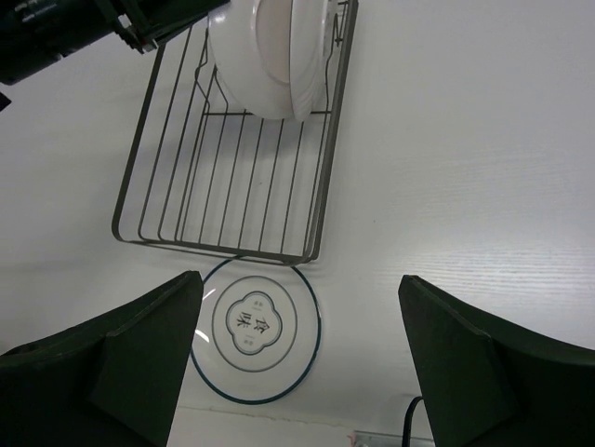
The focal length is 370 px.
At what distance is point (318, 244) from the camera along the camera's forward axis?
438mm

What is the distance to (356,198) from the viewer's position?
458 millimetres

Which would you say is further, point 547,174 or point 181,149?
point 181,149

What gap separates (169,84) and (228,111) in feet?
0.446

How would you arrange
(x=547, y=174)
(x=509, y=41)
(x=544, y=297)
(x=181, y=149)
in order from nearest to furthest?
(x=544, y=297), (x=547, y=174), (x=509, y=41), (x=181, y=149)

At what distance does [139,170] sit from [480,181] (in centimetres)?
49.4

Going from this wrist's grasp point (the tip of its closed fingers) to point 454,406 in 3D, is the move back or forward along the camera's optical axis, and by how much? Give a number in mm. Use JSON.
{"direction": "back", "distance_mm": 53}

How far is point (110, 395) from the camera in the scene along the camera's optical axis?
0.261 feet

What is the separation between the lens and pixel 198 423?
45.4 cm

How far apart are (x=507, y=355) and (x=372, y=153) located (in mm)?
414

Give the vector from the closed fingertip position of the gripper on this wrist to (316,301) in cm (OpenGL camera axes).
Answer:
(1.8, -6.7, -29.5)

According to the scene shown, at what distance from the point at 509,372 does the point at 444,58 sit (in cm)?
48.4

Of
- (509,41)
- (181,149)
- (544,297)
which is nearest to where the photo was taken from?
(544,297)

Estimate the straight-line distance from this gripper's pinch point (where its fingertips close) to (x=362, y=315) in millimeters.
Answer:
296

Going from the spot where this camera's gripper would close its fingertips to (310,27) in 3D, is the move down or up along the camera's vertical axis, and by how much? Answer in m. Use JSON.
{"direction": "up", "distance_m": 0.212}

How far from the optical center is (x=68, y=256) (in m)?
0.588

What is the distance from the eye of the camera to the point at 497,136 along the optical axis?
42.2 cm

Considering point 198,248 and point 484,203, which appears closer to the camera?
point 484,203

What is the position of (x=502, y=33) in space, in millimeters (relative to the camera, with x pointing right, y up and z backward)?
(246, 241, -449)

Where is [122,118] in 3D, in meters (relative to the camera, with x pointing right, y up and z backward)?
(-0.312, 0.187, -0.621)

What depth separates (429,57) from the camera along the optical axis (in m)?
0.471

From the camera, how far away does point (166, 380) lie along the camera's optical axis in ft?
0.366

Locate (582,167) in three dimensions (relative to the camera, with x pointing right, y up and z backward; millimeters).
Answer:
(299, 65, -388)

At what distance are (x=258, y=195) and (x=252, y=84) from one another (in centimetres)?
16.9

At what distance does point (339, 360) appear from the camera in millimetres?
421

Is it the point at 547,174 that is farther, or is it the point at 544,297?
the point at 547,174

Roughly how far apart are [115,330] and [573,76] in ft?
1.699
